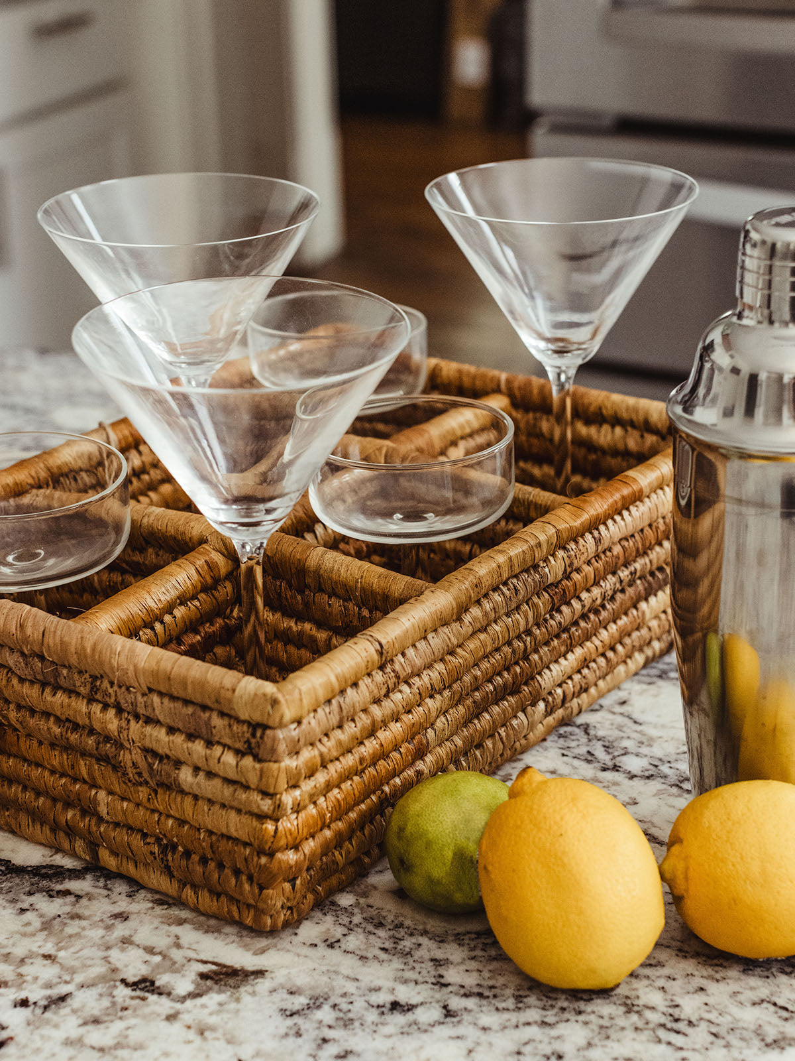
1. I want to know how far the martini glass seen at x=244, y=395 is from the camera.
0.629 metres
2. Wider than 0.02 metres? I mean the lemon seen at x=570, y=882. Reply YES or NO.
YES
3. Not the length, the width: how wide is the martini glass seen at x=244, y=395?
0.093 metres
4. Tell me how long the green lime seen at x=442, y=838 is, end to end.
0.049 metres
5. In terms of distance to the camera, which is greater: the green lime seen at x=442, y=838 or the clear glass dish seen at x=418, y=471?
the clear glass dish
6. Give an estimate of the distance between the clear glass dish seen at x=418, y=471 and the lemon seen at x=570, y=882.
0.224 metres
7. Roughly how long would you say the clear glass dish seen at x=418, y=471 is?
0.086 metres
